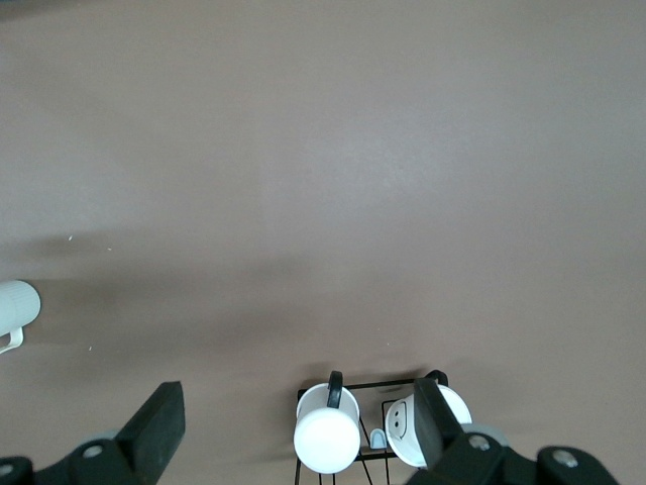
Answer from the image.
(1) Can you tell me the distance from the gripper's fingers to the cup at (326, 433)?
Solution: approx. 38.6 centimeters
